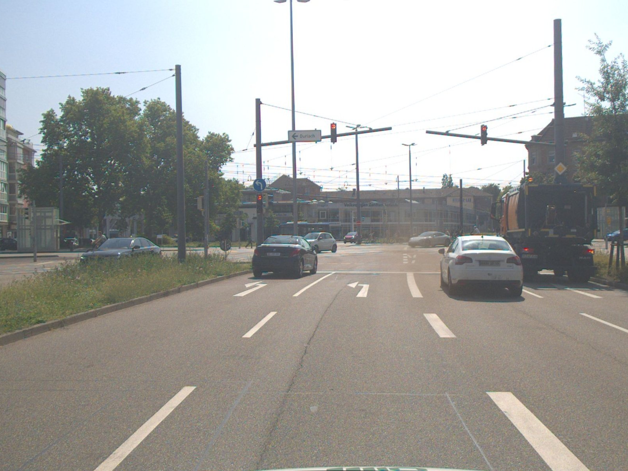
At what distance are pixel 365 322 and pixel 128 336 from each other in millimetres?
3883

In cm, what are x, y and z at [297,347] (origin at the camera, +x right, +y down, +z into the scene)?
(-22, 143, 847)

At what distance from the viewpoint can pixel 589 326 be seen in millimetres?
10322

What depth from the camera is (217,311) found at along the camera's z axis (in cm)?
1239

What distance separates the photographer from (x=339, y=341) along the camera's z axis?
354 inches

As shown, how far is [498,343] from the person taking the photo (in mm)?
8812

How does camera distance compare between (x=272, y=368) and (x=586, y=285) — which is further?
(x=586, y=285)

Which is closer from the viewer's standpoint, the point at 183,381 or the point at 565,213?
the point at 183,381

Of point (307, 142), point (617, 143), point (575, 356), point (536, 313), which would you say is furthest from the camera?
point (307, 142)

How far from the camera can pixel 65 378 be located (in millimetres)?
6685

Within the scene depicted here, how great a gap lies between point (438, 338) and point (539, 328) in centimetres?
196

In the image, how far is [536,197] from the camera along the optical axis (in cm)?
2054

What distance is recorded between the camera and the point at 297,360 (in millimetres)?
7664

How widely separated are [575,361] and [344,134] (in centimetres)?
2208

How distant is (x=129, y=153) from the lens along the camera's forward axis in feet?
261

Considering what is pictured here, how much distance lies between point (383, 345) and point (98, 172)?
78023 millimetres

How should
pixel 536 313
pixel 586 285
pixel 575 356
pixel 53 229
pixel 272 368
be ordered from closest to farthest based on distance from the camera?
pixel 272 368
pixel 575 356
pixel 536 313
pixel 586 285
pixel 53 229

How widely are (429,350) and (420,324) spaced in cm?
249

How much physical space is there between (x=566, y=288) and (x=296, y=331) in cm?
1054

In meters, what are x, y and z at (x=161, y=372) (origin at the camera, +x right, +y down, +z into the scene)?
(-1.68, 1.43, 7.05)

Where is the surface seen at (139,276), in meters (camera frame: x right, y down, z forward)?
(-4.20, 0.95, 15.49)

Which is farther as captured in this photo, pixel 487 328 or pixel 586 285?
pixel 586 285

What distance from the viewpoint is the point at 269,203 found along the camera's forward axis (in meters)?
29.0
